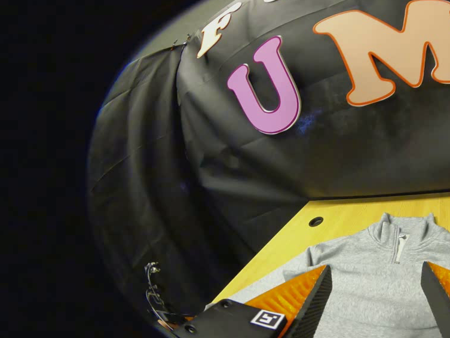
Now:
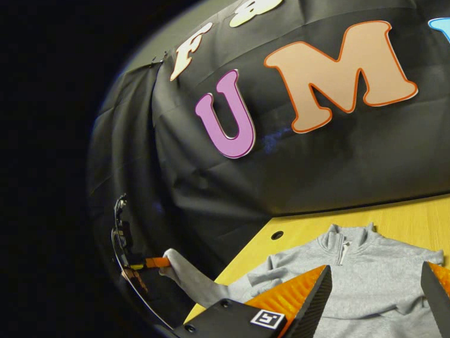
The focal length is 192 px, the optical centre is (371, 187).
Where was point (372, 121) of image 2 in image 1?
[438, 100]
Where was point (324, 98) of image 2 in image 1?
[387, 69]
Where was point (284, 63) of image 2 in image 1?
[337, 29]
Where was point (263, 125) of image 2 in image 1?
[310, 97]
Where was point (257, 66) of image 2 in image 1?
[303, 34]
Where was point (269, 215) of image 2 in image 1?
[306, 198]
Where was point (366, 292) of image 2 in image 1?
hidden
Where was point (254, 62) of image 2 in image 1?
[298, 31]
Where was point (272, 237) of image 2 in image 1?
[310, 224]
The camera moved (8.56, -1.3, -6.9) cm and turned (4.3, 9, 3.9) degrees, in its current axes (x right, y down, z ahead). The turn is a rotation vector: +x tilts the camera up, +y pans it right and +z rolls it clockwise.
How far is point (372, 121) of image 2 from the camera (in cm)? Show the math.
Match in image 1: (438, 100)
Lens distortion: too large to triangulate
Depth by eye ≈ 51.6 cm
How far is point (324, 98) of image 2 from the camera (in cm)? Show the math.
Match in image 1: (387, 69)
Lens distortion: too large to triangulate
Depth by eye ≈ 48.4 cm
